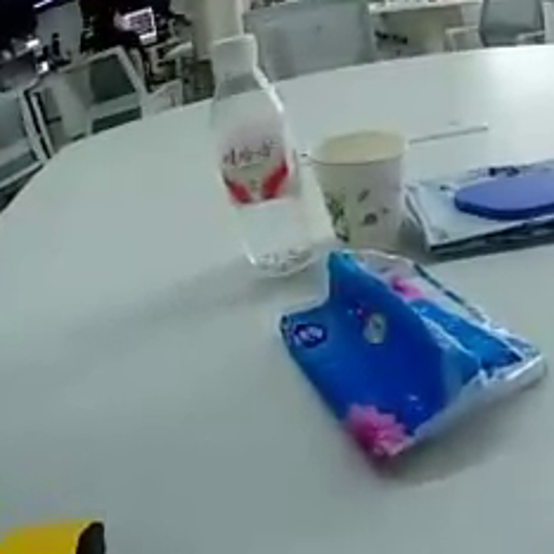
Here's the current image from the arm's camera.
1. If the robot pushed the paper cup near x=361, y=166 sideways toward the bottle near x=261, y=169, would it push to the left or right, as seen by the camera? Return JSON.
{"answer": "left"}
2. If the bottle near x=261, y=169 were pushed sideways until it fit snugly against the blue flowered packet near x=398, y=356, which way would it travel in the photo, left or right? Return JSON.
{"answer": "right"}
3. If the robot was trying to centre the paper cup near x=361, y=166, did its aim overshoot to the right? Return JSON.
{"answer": "no"}
